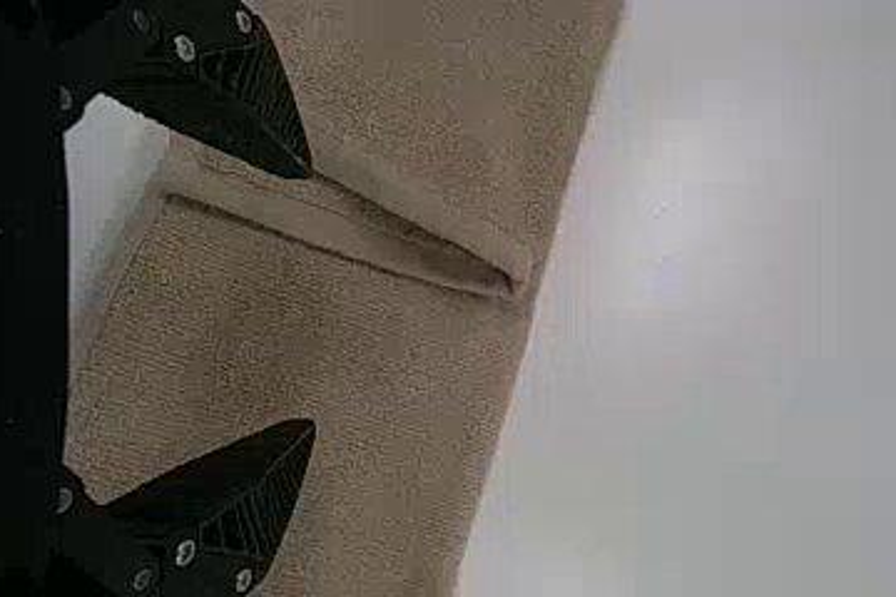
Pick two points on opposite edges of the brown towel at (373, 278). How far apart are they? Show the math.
Real span ≈ 16.0 cm
Edges: (149, 215), (530, 323)
Apparent span = √((530 - 149)² + (323 - 215)²) = 396 px
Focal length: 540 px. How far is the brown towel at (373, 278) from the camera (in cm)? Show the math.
Distance from the camera = focal length × real span / apparent span = 540 × 16.0 / 396 = 21.8 cm
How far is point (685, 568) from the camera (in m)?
0.298
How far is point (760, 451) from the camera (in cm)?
33.6
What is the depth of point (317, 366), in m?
0.219
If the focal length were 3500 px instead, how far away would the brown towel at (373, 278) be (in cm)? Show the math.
Distance from the camera = focal length × real span / apparent span = 3500 × 16.0 / 396 = 141.4 cm
